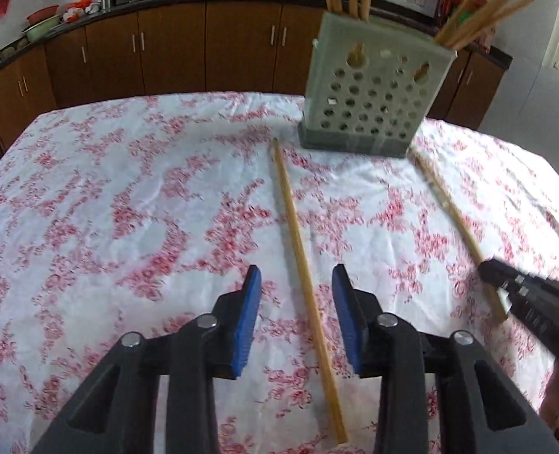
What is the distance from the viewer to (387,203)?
224 mm

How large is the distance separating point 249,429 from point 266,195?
174 millimetres

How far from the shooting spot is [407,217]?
0.21 metres

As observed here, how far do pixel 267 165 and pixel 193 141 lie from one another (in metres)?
0.09

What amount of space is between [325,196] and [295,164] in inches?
1.88

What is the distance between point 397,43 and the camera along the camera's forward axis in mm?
161

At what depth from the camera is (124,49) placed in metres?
0.97

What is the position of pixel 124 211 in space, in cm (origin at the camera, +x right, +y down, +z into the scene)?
(-13.1, -1.1, 18.9)

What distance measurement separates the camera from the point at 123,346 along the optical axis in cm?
6.7

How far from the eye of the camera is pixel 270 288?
0.543 ft

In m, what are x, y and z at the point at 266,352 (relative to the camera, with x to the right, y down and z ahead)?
(-0.009, 0.074, 0.139)

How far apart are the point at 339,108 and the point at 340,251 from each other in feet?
0.45

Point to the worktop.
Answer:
[131,195]

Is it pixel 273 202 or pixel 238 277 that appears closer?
pixel 238 277

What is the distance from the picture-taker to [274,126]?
0.28m

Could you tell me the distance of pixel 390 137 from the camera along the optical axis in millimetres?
253

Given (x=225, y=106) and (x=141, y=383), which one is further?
(x=225, y=106)

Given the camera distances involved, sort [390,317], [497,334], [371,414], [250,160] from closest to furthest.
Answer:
[390,317]
[371,414]
[497,334]
[250,160]
